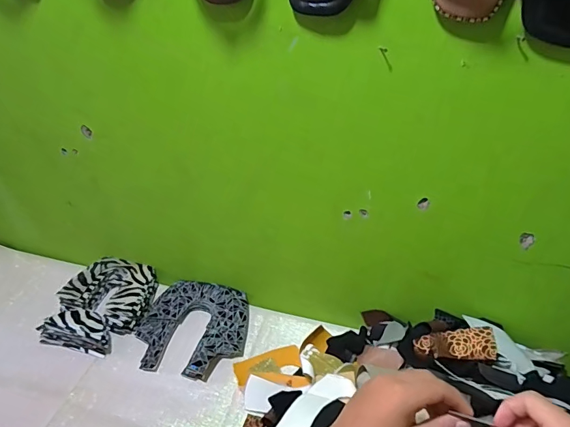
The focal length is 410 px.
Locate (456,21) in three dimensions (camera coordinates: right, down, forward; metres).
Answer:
(0.189, -0.211, 0.454)

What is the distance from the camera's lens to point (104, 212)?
87.9 cm

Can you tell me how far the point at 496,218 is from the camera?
574 mm

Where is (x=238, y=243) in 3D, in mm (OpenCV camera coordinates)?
(-85, 55, 755)

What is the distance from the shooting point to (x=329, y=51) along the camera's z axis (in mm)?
515

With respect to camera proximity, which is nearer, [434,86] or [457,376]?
[434,86]

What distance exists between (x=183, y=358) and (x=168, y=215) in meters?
0.265

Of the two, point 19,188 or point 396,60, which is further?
point 19,188

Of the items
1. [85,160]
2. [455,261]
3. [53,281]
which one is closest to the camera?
[455,261]

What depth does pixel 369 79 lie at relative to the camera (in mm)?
522

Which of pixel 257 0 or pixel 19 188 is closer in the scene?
pixel 257 0

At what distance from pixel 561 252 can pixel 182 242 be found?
0.643 metres

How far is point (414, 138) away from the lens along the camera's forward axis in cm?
55.2

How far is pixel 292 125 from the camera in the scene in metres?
0.598

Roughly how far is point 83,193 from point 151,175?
196 mm

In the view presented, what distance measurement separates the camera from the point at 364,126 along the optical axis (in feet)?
1.851

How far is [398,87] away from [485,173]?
16.5 centimetres

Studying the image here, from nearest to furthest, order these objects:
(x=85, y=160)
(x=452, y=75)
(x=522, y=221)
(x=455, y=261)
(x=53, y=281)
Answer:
1. (x=452, y=75)
2. (x=522, y=221)
3. (x=455, y=261)
4. (x=85, y=160)
5. (x=53, y=281)

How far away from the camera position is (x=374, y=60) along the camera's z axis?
1.661 feet

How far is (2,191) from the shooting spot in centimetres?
92.8

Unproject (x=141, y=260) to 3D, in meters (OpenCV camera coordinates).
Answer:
(-0.319, 0.104, 0.919)

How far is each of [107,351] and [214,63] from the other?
539mm

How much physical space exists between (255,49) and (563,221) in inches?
18.65
